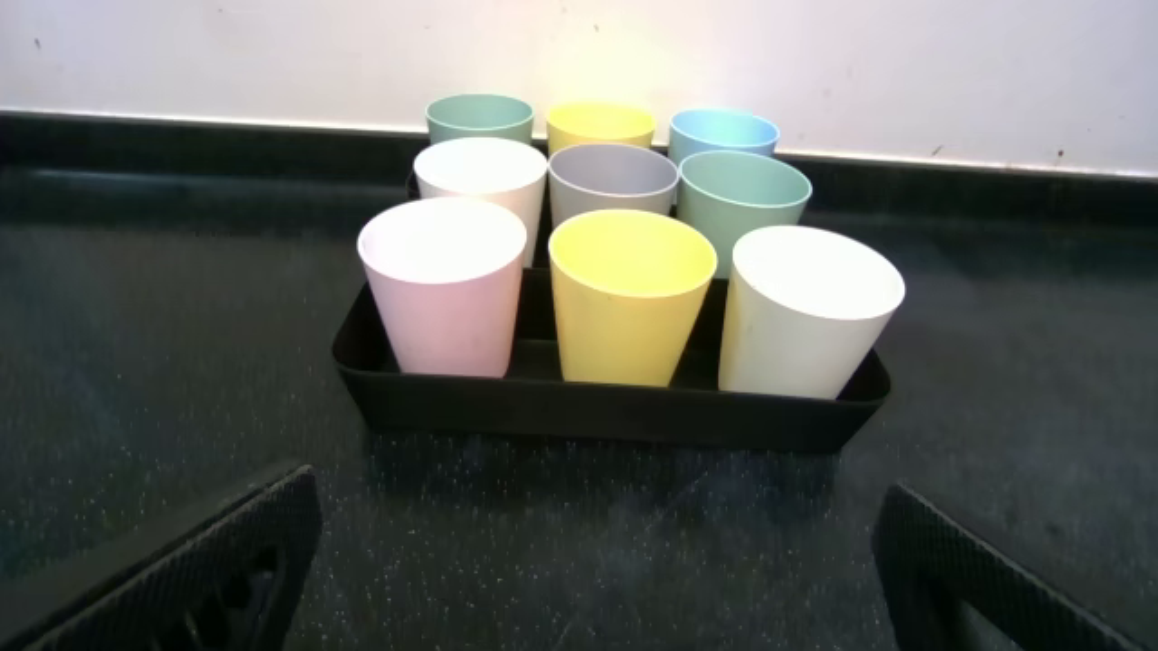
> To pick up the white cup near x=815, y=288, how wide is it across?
about 64 mm
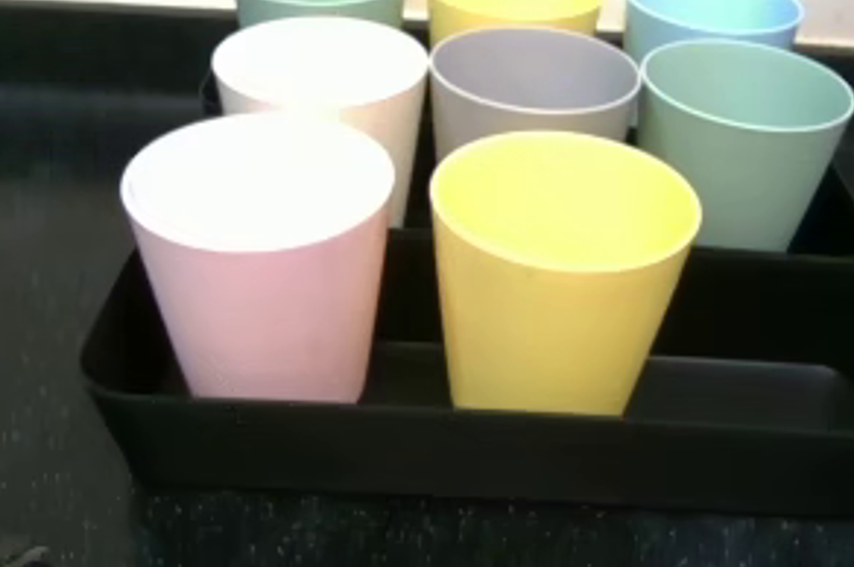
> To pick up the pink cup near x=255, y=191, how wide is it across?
about 64 mm
